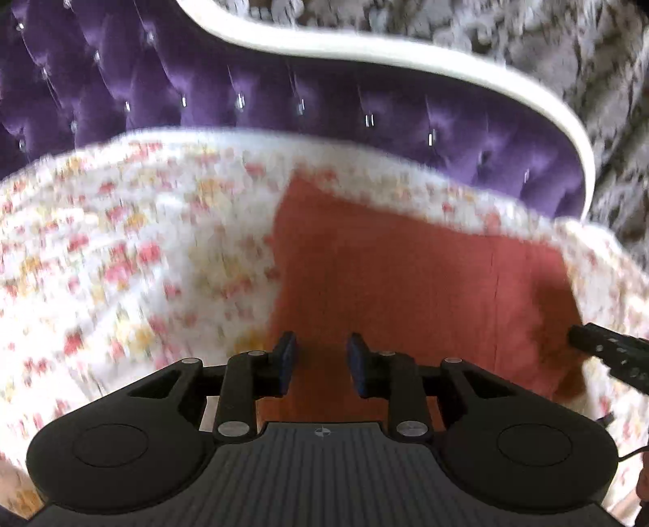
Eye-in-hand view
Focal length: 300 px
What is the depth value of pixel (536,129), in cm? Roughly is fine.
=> about 35 cm
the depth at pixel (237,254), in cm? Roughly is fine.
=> about 25 cm
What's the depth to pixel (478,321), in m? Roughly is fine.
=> about 0.19 m
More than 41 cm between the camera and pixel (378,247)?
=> no
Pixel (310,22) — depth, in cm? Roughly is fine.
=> about 38 cm
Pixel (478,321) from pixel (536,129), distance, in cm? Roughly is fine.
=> about 39 cm
